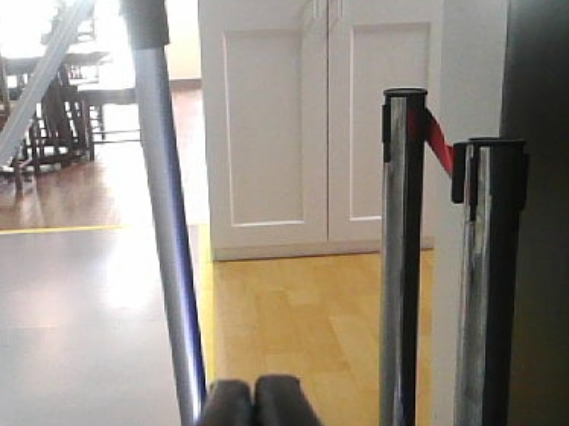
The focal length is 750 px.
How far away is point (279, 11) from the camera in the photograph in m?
2.472

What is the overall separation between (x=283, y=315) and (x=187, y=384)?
1.712m

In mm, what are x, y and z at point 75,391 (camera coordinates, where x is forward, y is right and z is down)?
(1993, -563, 482)

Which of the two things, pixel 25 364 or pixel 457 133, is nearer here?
pixel 457 133

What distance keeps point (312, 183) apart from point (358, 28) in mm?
532

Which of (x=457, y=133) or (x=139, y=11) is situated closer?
(x=139, y=11)

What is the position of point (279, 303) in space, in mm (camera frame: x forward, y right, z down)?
(2365, -17, 286)

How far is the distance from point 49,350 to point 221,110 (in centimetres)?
95.3

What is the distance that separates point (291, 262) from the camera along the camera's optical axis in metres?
2.674

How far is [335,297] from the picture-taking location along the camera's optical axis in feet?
7.837

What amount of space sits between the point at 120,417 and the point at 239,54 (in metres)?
1.239

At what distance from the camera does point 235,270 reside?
104.16 inches

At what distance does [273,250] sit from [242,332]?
0.517 metres

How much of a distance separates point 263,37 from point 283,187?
50.5 centimetres

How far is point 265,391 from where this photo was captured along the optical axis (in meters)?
0.111

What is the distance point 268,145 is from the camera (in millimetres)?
2565

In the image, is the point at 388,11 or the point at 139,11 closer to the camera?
the point at 139,11

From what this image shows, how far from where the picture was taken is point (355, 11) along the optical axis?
8.195 ft

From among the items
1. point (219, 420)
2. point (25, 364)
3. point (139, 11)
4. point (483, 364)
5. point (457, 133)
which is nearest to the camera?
point (219, 420)

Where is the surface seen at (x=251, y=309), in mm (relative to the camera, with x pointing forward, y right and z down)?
(2344, -102, 303)

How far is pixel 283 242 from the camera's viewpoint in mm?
2643

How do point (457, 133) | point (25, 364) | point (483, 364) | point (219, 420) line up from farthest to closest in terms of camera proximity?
point (25, 364) > point (457, 133) > point (483, 364) > point (219, 420)

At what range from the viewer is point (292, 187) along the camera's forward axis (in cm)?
259.8
